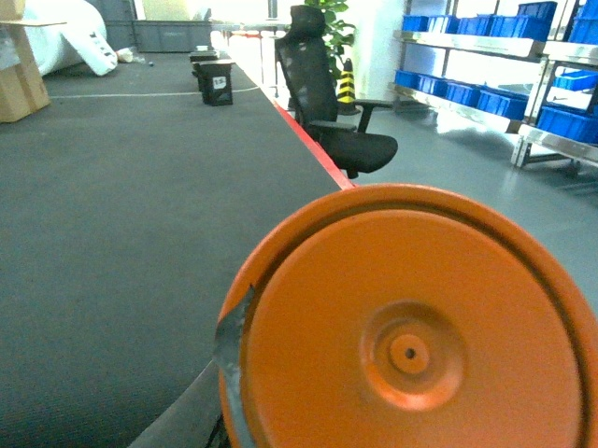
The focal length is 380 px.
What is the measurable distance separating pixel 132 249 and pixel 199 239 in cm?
9.1

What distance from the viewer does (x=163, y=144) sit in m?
0.931

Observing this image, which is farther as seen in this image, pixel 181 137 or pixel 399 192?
pixel 181 137

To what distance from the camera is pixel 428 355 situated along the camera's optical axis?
83mm

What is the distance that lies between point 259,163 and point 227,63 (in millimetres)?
539

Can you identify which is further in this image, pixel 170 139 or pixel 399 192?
pixel 170 139

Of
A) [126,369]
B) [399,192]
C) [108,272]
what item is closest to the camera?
[399,192]

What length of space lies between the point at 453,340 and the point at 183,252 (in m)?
0.479

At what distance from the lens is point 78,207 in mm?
629

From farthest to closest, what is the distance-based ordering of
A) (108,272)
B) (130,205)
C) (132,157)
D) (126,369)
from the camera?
(132,157)
(130,205)
(108,272)
(126,369)

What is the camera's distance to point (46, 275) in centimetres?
46.2

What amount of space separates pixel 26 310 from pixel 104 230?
0.580 feet

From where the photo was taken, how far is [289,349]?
84 mm

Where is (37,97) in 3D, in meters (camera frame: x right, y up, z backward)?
(-0.858, 0.433, -1.190)

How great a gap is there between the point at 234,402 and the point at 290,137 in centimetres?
94.9

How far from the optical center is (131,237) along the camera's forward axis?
21.49 inches

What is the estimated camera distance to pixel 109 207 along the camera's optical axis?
2.070 feet

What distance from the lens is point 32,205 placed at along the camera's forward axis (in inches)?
24.77

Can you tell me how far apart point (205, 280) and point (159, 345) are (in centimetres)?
10.6

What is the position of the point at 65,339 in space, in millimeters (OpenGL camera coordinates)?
(-245, -108, -379)

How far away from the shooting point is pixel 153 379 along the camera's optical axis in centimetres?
34.7

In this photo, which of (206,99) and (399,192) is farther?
(206,99)

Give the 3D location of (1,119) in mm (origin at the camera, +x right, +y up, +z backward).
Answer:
(-860, 319, -1051)
